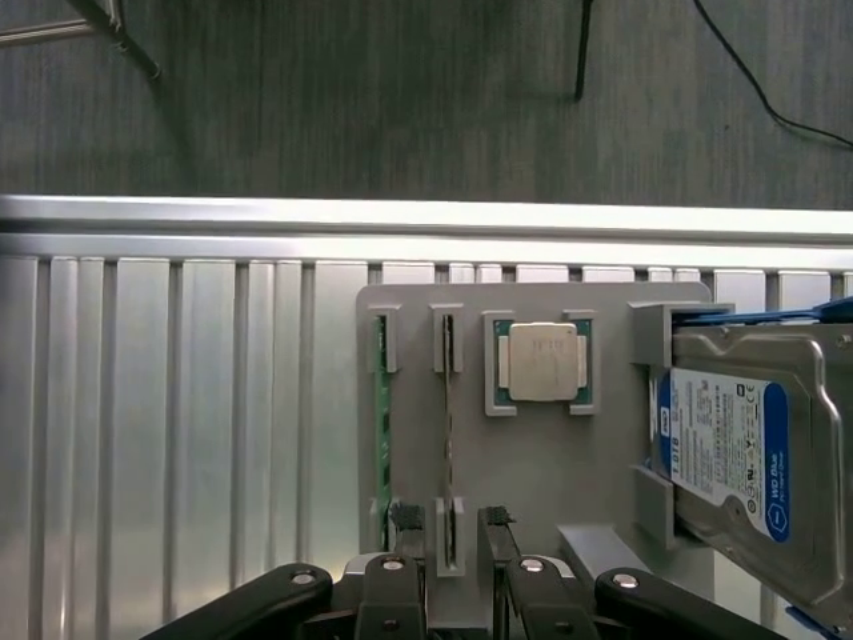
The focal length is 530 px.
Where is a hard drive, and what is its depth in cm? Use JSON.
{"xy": [753, 403], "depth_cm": 20.6}
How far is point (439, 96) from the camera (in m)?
1.17
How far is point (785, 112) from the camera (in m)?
1.20
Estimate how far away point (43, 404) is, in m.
0.31
